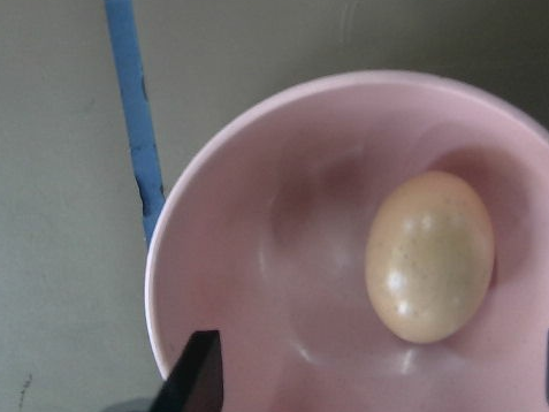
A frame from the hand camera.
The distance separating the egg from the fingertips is 3.0 centimeters.
